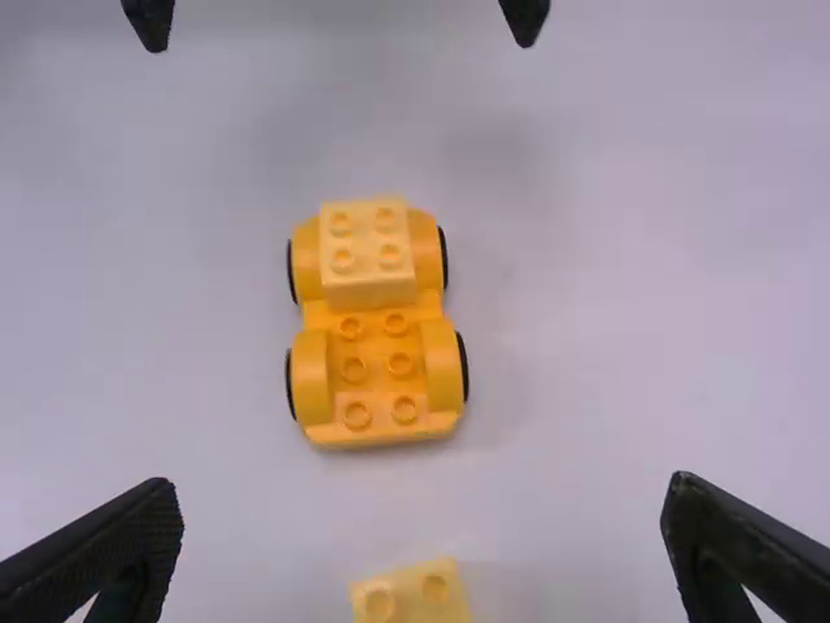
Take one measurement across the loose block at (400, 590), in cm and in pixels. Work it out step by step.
Real span: about 3.3 cm
Edge pixels: (352, 590), (464, 590)
Span in the image = 464 - 352 = 112 px
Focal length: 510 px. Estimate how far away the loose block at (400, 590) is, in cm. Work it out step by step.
Depth = focal length * real span / span in the image = 510 * 3.3 / 112 = 15.0 cm
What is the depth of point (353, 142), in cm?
25.9
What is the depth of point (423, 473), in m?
0.18
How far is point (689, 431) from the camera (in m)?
0.19
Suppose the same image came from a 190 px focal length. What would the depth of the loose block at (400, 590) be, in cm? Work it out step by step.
Depth = focal length * real span / span in the image = 190 * 3.3 / 112 = 5.6 cm
